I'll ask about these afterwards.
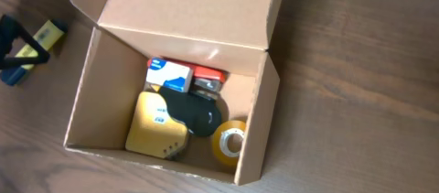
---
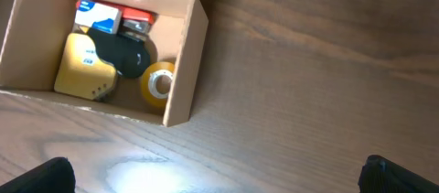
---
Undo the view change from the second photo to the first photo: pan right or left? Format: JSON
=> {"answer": "right"}
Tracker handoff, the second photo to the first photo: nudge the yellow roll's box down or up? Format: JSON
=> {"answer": "down"}
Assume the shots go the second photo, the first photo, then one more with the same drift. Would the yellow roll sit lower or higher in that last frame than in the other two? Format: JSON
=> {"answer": "lower"}
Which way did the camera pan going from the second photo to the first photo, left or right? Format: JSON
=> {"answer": "left"}
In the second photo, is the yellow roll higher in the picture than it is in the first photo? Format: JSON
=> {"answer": "yes"}
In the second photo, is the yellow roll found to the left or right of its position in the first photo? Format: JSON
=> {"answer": "left"}
